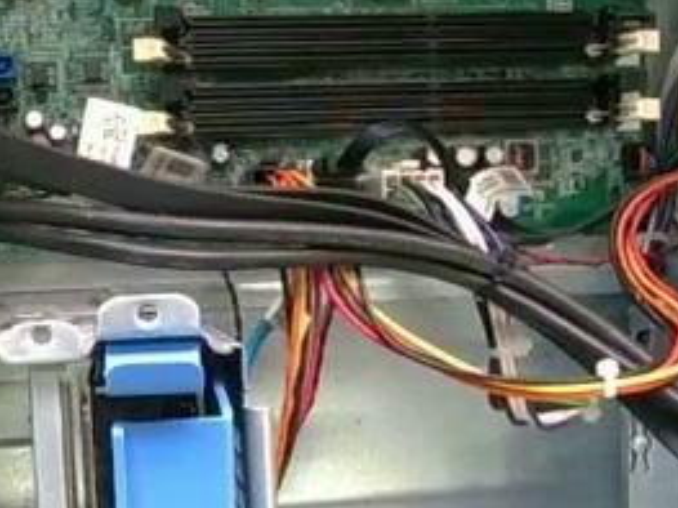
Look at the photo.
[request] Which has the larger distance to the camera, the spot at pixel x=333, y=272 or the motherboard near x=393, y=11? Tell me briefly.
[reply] That's the motherboard near x=393, y=11.
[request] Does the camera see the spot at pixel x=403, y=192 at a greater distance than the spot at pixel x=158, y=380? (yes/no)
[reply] Yes
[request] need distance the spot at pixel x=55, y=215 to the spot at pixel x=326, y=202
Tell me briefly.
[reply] I get 0.067 m.
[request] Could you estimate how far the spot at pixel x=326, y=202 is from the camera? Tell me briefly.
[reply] Looks like 0.260 m.
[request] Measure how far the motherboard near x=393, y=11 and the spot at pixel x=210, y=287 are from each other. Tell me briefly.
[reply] 0.103 m
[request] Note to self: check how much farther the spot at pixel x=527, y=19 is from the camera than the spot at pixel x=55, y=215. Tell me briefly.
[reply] Roughly 0.094 m.
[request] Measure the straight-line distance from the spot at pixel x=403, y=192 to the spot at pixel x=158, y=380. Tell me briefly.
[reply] ~0.149 m
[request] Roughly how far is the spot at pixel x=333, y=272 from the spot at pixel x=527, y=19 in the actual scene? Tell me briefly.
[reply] I get 0.120 m.
